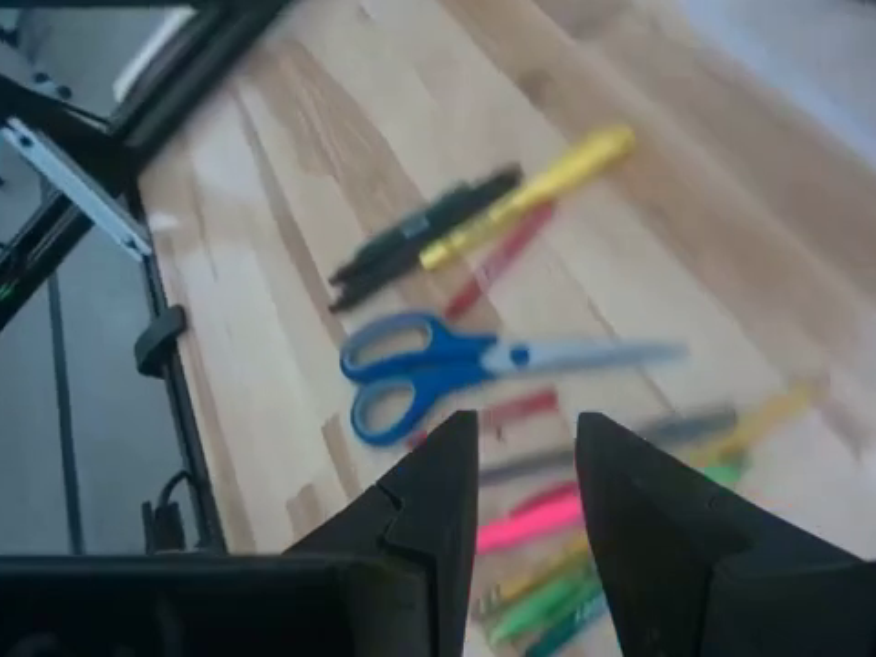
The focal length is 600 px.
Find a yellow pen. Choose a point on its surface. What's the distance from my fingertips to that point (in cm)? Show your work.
Where the fingertips would meet: pixel (529, 433), depth ≈ 10.9 cm
Yellow pen: pixel (606, 145), depth ≈ 31.3 cm
Ahead = object depth − fingertip depth = 31.3 − 10.9 = 20.4 cm
Right of the fingertips ≈ 6.1 cm
Down from the fingertips ≈ -11.7 cm
Distance = √(ahead² + right² + down²) = √(20.4² + 6.1² + (-11.7)²) = 24.3 cm
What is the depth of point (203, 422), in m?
0.426
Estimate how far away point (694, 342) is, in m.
0.269
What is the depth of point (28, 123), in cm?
51.3
